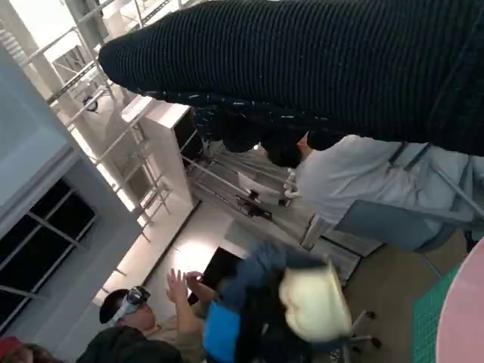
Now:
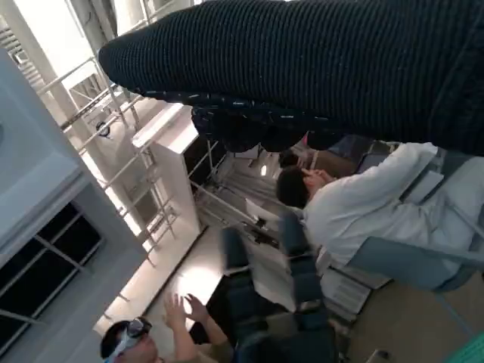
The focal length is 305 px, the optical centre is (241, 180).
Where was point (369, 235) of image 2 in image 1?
[359, 198]
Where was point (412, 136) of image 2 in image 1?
on the gripper
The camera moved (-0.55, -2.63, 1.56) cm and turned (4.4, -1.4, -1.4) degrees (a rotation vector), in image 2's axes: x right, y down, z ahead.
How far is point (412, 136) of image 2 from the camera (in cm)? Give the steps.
Same point in image 1: it moves with the camera, so can't triangulate
Depth ≈ 6.2 cm
